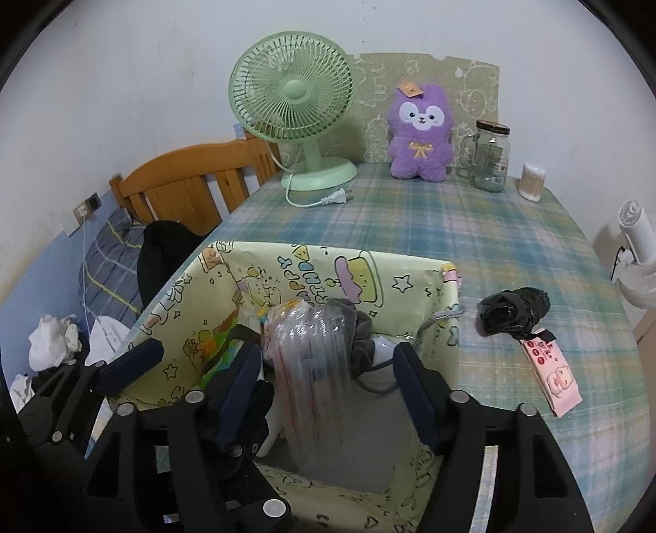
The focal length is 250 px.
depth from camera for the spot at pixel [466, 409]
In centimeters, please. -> 6.4cm
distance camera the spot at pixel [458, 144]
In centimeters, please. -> 46.2cm
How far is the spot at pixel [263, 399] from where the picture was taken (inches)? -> 4.2in
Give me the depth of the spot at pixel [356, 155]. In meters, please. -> 0.573m
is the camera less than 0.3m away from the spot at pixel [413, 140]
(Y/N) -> N
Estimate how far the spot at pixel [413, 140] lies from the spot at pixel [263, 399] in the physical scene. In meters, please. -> 0.496m
